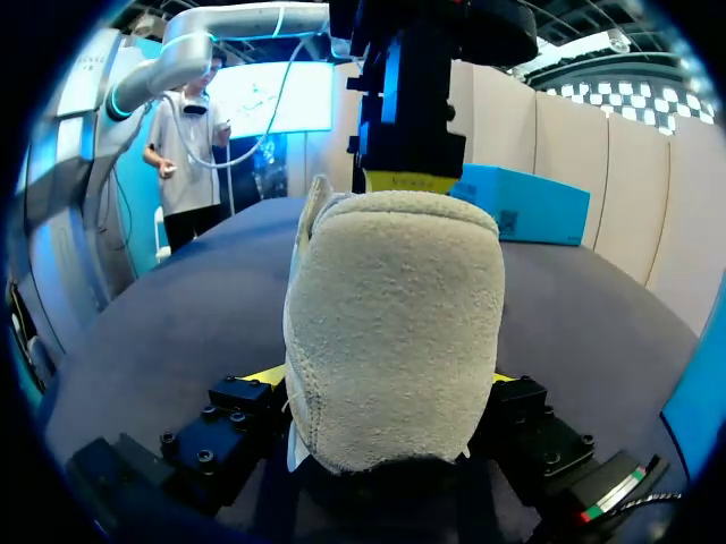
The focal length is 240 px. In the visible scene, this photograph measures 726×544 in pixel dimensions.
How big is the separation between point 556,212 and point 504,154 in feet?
5.473

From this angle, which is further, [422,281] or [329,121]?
[329,121]

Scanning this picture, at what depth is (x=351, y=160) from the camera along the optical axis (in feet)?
5.906

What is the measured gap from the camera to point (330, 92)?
1.461 metres

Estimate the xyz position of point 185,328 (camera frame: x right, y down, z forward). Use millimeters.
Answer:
(-191, 49, 176)

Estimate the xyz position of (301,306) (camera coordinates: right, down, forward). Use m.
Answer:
(-0.021, 0.008, 0.063)

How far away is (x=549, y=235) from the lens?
419mm

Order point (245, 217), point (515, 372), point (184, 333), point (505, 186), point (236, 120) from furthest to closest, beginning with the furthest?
point (236, 120)
point (245, 217)
point (505, 186)
point (184, 333)
point (515, 372)

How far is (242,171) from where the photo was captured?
166.2cm

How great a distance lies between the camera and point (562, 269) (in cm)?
31.3

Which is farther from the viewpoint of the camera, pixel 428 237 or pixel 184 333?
pixel 184 333

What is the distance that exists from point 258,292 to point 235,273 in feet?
0.250

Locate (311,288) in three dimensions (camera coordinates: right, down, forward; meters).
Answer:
(-0.018, 0.003, 0.062)

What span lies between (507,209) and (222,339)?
0.473 metres

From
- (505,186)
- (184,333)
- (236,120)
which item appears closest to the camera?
(184,333)

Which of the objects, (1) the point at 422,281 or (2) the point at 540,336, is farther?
(2) the point at 540,336

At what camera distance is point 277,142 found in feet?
5.591

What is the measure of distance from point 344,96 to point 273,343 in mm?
2100

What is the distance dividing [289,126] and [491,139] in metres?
1.604

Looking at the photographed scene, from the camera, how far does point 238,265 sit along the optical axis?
0.304m

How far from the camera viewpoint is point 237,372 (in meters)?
0.142

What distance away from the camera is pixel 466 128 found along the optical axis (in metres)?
1.498

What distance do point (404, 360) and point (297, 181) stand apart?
2154mm
